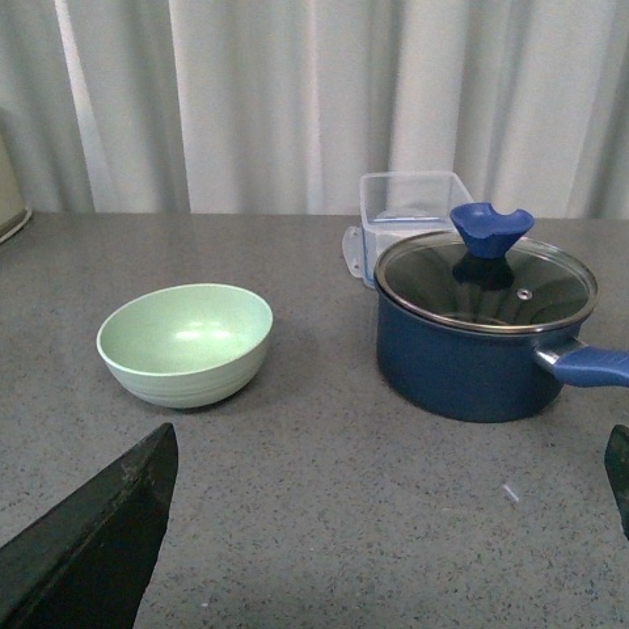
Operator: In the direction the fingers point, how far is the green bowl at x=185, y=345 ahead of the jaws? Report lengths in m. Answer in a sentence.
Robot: The forward distance from the fingertips along the gripper's axis to the green bowl at x=185, y=345 is 0.31 m.
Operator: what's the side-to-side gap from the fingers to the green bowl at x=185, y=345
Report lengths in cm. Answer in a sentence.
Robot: The lateral move that lines the hand up with the green bowl at x=185, y=345 is 14 cm to the left.
